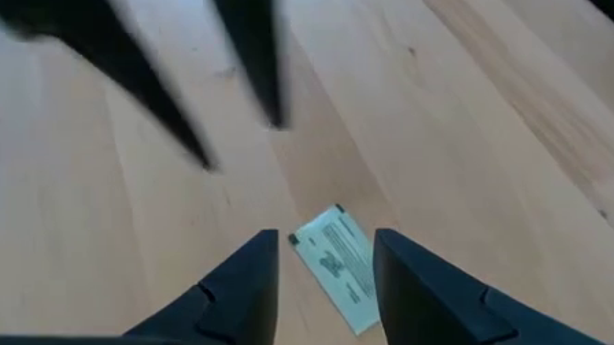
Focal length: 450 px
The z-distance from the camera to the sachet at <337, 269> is nine inches.
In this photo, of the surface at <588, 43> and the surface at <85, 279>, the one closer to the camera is the surface at <85, 279>.
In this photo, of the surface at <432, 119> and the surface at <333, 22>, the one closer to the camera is the surface at <432, 119>.
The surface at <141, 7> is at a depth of fourteen inches.
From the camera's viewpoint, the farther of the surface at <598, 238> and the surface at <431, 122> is the surface at <431, 122>.
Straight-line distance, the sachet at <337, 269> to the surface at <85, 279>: six inches.
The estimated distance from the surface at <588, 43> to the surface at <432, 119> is four inches.
